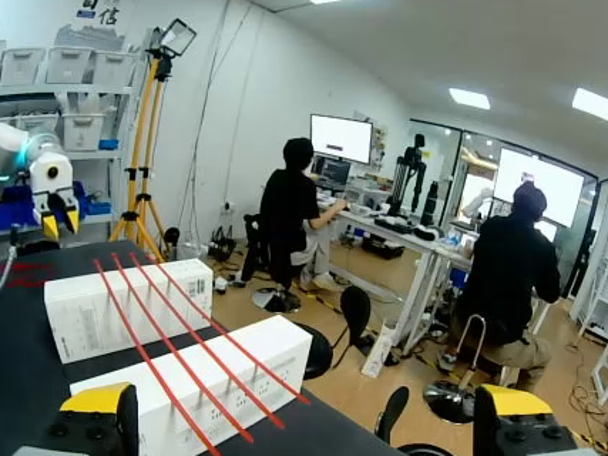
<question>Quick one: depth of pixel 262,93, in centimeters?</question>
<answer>300.2</answer>
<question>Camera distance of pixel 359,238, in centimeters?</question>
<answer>435.9</answer>
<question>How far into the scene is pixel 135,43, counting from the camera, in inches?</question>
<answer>71.6</answer>
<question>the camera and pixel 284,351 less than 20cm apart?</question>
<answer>no</answer>
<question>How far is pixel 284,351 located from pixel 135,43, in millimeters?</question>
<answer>2612</answer>
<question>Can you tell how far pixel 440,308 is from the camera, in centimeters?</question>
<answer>249.5</answer>
